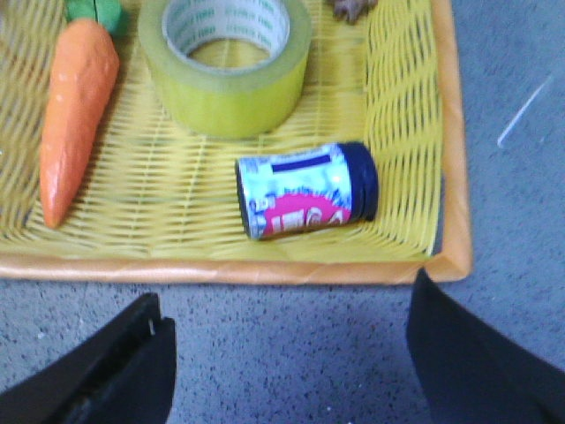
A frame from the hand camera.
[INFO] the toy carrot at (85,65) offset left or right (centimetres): 13 to the left
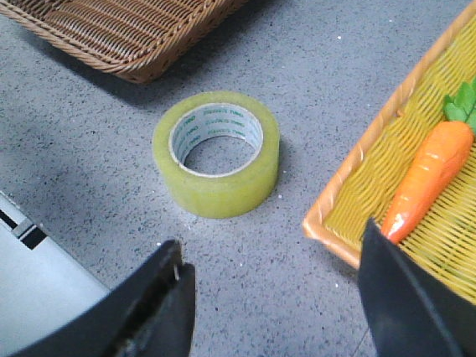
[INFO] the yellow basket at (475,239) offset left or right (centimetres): 17 to the right
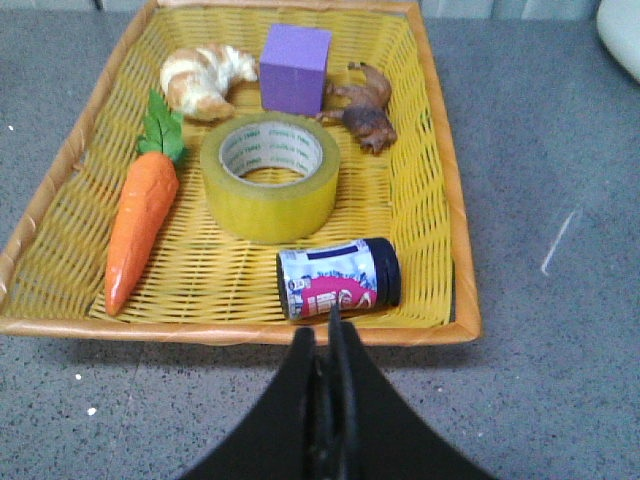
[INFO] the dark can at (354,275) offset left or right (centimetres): 2 to the right
